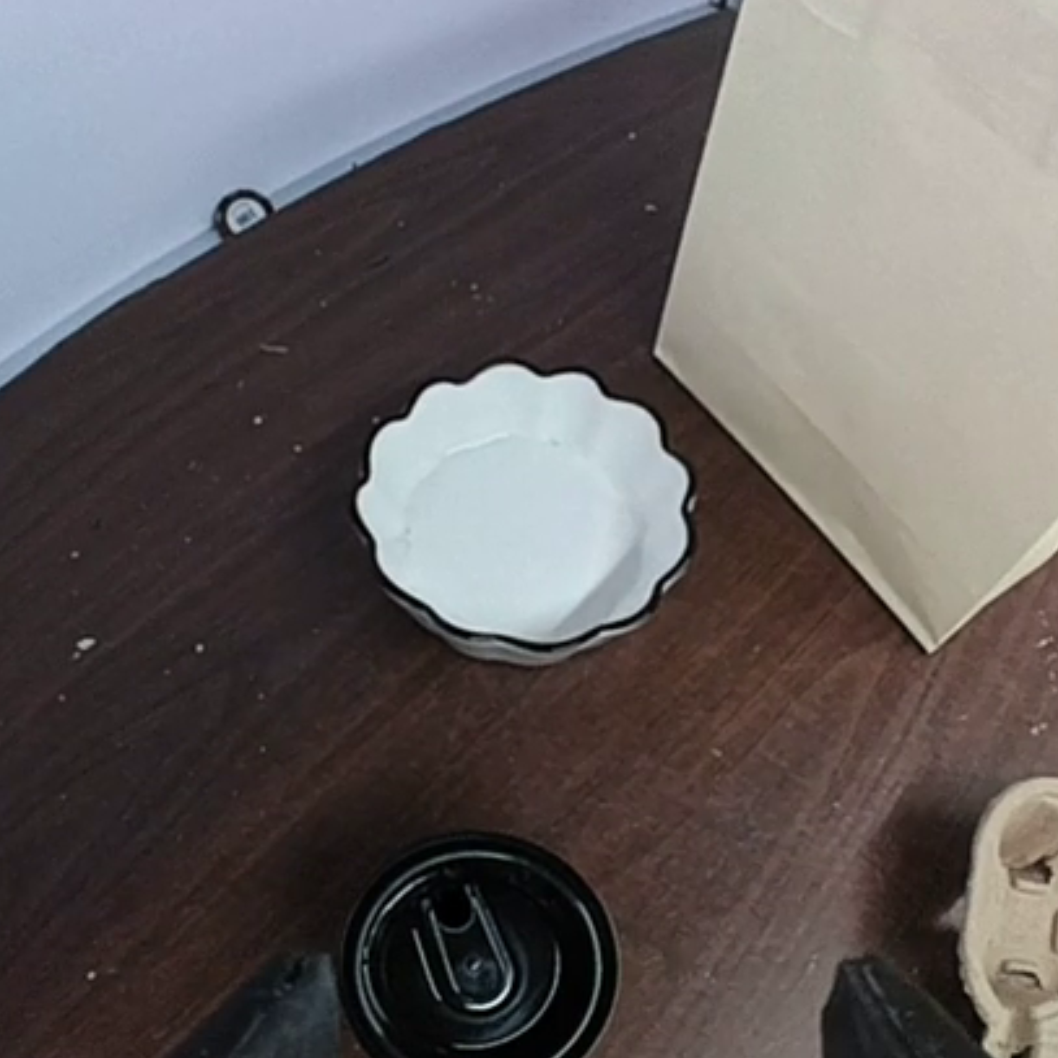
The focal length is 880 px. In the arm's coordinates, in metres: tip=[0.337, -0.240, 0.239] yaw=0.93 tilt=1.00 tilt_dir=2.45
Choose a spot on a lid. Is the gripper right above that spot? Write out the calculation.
Lid: pixel (479, 973)
Spot straight below the gripper: (533, 1036)
Offset right in the image: about -0.019 m
Offset up in the image: about 0.020 m
Image right, in the arm's axes = (cos(yaw), sin(yaw)) = (cos(0.93), sin(0.93)) = (0.598, 0.802)
Image up, in the arm's axes = (-sin(yaw), cos(yaw)) = (-0.802, 0.598)
Move = offset right * image right + offset up * image up = -0.019 * (0.598, 0.802) + 0.020 * (-0.802, 0.598) = (-0.027, -0.003) m
Target = tip + move = (0.337, -0.240) + (-0.027, -0.003) = (0.310, -0.243) m
Length of the move = sqrt((-0.027)^2 + (-0.003)^2) = 0.027 m
Lined up (within 0.02 m)? 0.027 >= 0.02, so no
